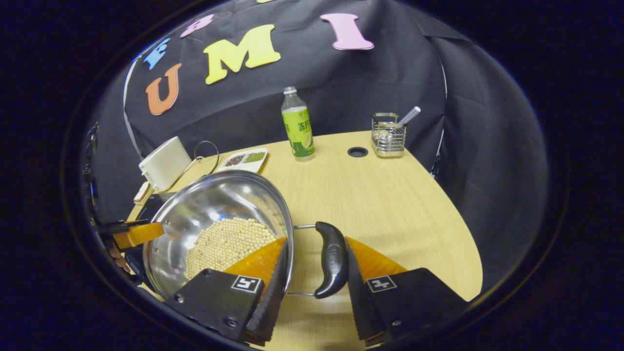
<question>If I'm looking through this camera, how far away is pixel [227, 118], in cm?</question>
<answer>58.0 cm</answer>
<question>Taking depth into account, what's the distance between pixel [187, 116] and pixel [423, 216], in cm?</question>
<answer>97.3 cm</answer>
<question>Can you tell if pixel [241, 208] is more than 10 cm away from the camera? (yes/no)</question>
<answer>Yes</answer>
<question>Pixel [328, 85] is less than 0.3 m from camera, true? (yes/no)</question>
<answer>No</answer>
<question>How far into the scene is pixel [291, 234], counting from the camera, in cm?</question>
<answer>12.2 cm</answer>
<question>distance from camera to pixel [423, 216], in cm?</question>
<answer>20.8 cm</answer>
